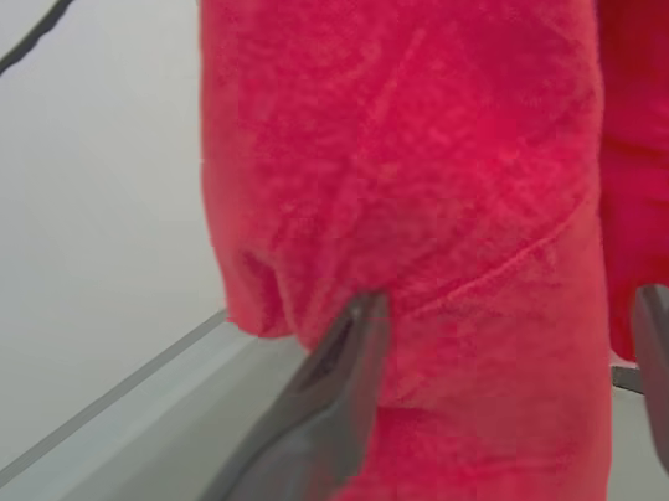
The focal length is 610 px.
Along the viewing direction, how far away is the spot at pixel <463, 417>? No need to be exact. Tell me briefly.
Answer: The camera sees the spot at pixel <463, 417> at a depth of 0.12 meters.
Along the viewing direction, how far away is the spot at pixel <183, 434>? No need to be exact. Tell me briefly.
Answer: The camera sees the spot at pixel <183, 434> at a depth of 0.82 meters.
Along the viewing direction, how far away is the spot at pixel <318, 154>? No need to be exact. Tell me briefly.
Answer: The camera sees the spot at pixel <318, 154> at a depth of 0.11 meters.
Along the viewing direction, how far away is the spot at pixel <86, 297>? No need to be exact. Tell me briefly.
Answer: The camera sees the spot at pixel <86, 297> at a depth of 0.71 meters.
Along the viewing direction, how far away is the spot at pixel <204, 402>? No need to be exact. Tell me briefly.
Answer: The camera sees the spot at pixel <204, 402> at a depth of 0.83 meters.
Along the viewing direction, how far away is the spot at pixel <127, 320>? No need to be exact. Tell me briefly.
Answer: The camera sees the spot at pixel <127, 320> at a depth of 0.74 meters.
